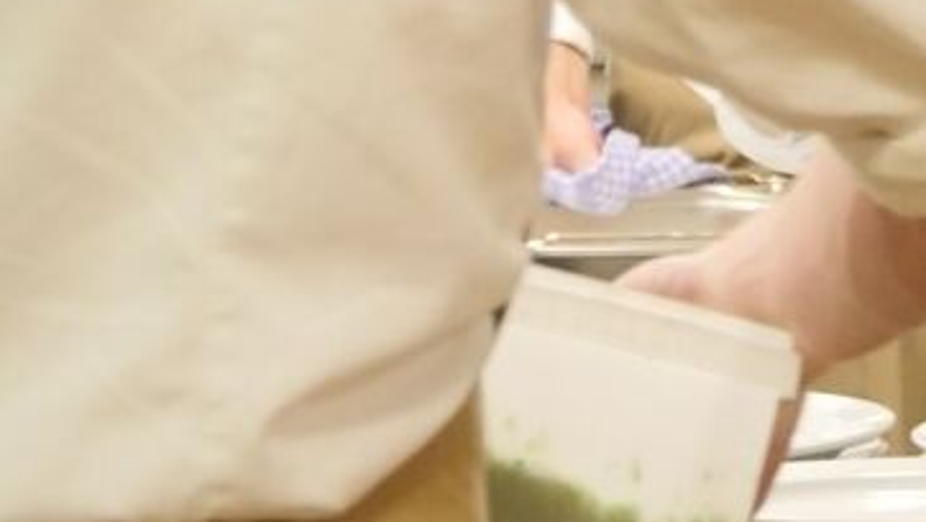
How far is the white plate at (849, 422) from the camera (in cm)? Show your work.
Edge pixels: (793, 430), (897, 430)
Physical span ≈ 4.0 cm
Apparent span = 897 − 793 = 104 px
Focal length ≈ 5410 px
Distance from the camera = focal length × physical span / apparent span = 5410 × 4.0 / 104 = 208.1 cm
